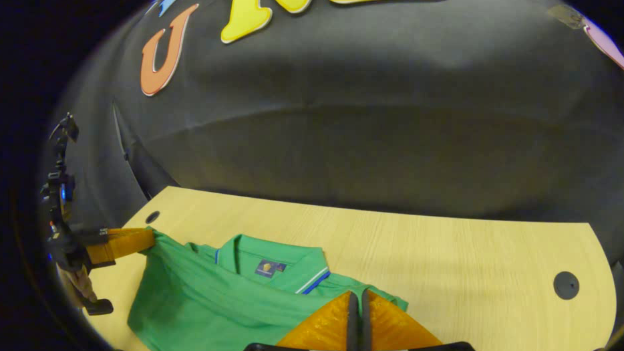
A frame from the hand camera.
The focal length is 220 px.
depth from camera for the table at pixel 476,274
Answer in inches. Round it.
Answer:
7 inches.
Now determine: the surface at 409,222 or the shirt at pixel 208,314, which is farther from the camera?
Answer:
The surface at 409,222.
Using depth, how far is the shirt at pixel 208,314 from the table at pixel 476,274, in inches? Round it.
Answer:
14 inches.
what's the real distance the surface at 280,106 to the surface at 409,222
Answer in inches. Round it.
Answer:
11 inches.
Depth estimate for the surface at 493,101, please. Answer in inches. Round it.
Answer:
7 inches.
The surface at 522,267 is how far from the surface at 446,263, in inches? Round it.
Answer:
5 inches.
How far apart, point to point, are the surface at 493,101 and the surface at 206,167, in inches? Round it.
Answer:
22 inches.
